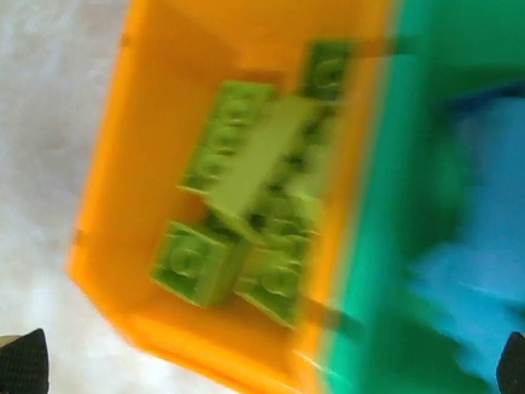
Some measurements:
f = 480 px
Horizontal alignment with the green bin at (509,6) requires moving which way, left or right?
right
Left or right: where is the blue legos at (521,248) relative to the jaws?
right
How much reach is still needed along the approach axis to get level with the blue legos at (521,248)?
approximately 4.9 cm
Please report the distance between the lens and the green bin at (509,6).
approximately 16.2 cm
